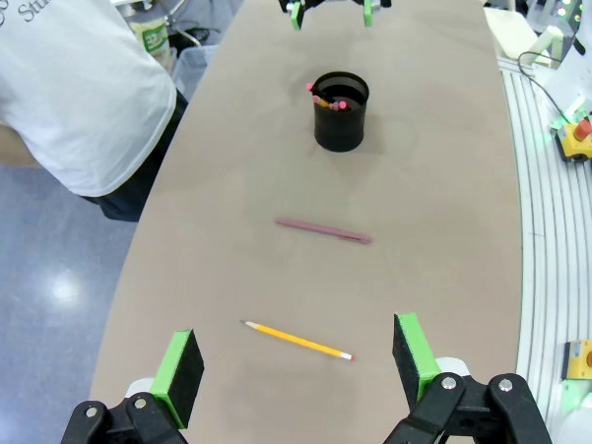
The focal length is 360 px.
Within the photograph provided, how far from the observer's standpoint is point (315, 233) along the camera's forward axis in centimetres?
51.5

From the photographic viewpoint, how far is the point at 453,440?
383 mm

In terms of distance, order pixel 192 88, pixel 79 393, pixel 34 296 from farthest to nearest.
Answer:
pixel 192 88 > pixel 34 296 > pixel 79 393

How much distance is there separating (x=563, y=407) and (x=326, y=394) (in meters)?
0.487

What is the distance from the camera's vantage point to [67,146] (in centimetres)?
58.4

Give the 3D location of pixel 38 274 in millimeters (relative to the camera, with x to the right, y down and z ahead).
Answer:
(-1380, 271, 1559)

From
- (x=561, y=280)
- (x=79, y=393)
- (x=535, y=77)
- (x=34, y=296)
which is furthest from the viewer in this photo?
(x=34, y=296)

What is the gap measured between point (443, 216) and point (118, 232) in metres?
1.555

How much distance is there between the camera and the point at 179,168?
0.579 metres

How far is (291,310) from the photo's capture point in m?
0.474

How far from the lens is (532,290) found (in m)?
0.575

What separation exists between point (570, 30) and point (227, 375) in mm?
3094

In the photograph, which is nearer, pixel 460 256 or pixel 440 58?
pixel 460 256

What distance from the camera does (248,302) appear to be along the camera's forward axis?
482mm

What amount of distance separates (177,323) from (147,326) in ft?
0.165

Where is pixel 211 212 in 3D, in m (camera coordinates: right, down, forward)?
(-0.131, -0.016, 0.542)

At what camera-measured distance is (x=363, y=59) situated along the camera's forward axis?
0.648 metres

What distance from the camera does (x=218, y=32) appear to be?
213.0 centimetres

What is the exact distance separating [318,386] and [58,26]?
688 mm

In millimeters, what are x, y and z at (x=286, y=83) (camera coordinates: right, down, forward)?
(-18, -260, 636)

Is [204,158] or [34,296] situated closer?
[204,158]

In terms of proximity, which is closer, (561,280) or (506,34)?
(561,280)

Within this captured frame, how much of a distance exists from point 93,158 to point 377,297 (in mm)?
599
